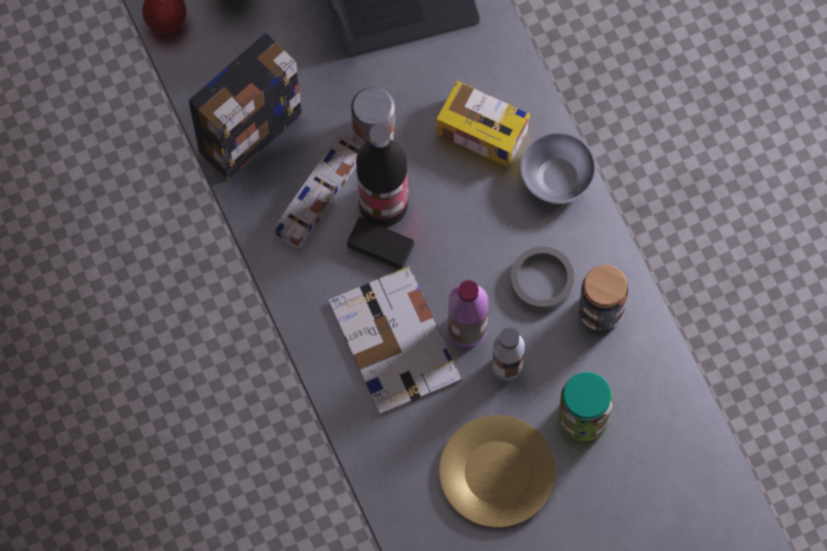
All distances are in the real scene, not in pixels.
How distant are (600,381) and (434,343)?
0.285 meters

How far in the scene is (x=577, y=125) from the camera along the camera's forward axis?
5749 mm

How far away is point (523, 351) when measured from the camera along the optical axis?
4.610m

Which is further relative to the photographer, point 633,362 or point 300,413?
point 300,413

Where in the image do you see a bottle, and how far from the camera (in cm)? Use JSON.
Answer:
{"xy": [507, 354], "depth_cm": 458.9}

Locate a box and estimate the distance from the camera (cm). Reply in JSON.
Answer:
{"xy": [245, 106], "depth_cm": 461.4}

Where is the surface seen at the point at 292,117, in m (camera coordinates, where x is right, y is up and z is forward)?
(-0.188, 0.245, 4.813)

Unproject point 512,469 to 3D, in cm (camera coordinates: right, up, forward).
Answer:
(14.9, -29.1, 464.9)

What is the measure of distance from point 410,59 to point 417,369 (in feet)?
1.678

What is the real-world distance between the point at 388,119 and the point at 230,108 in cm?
25.3

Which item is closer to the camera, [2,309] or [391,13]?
[391,13]

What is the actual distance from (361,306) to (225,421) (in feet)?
2.985

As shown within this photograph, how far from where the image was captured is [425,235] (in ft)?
15.660

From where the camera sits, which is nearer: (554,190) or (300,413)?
(554,190)

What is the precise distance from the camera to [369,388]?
4.684 meters

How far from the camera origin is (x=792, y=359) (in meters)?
5.601

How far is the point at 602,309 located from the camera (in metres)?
4.624

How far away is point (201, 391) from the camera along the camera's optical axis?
559.0cm

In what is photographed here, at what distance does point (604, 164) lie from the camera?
18.779ft
